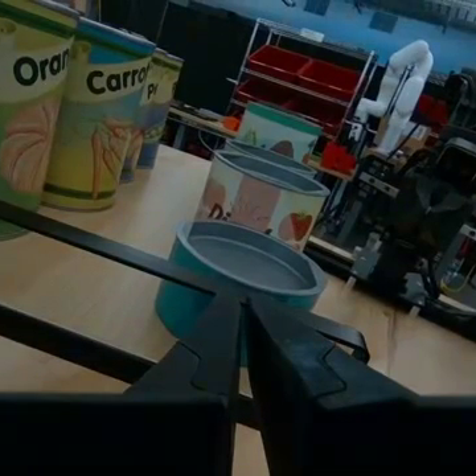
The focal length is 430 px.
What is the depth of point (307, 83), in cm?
383.5
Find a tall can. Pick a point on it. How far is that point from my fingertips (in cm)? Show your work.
Where the fingertips would meet: pixel (249, 316), depth ≈ 11.0 cm
Tall can: pixel (97, 131), depth ≈ 23.0 cm
Forward = object depth − fingertip depth = 23.0 − 11.0 = 12.0 cm
Right of the fingertips ≈ -7.1 cm
Down from the fingertips ≈ -7.9 cm
Distance = √(forward² + right² + down²) = √(12.0² + (-7.1)² + (-7.9)²) = 16.0 cm
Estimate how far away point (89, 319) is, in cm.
15.7
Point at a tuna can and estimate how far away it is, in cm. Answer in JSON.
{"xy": [229, 253], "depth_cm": 18.4}
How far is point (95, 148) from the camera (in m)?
0.23
